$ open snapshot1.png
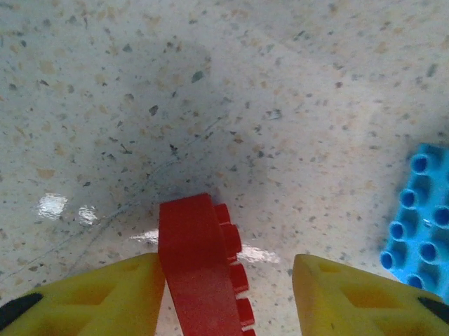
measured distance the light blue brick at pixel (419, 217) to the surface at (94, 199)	134mm.
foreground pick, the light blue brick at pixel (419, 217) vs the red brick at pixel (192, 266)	The red brick.
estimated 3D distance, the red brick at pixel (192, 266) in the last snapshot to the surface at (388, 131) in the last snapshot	97mm.
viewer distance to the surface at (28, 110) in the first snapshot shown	86mm.
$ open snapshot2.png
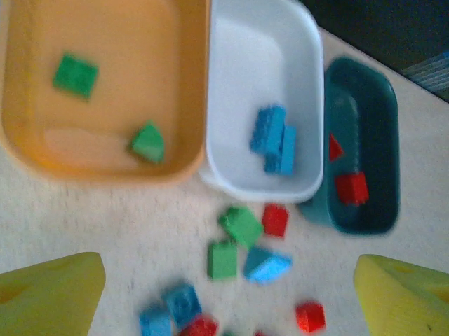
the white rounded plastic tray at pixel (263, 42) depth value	376mm.
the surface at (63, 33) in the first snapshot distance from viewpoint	81mm.
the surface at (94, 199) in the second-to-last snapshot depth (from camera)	99mm.
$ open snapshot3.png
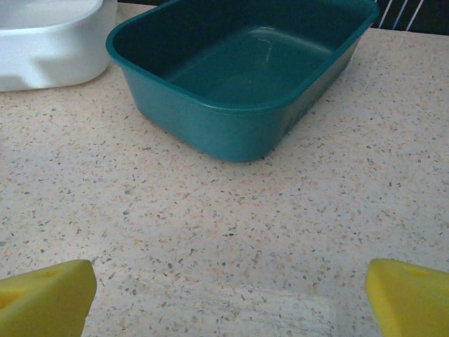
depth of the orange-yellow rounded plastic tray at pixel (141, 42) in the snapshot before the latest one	299mm.
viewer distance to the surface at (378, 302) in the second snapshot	79mm.
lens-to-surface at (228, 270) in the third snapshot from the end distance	80mm.
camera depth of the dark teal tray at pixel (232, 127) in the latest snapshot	175mm.
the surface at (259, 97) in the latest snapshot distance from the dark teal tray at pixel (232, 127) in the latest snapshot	113mm.
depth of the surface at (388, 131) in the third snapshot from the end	114mm.
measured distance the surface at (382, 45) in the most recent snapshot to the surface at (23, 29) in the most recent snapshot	389mm.
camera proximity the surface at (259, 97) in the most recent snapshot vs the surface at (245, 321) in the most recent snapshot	The surface at (245, 321) in the most recent snapshot.
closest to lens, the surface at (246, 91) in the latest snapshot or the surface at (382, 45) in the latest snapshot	The surface at (246, 91) in the latest snapshot.
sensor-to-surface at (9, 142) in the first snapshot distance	88mm.
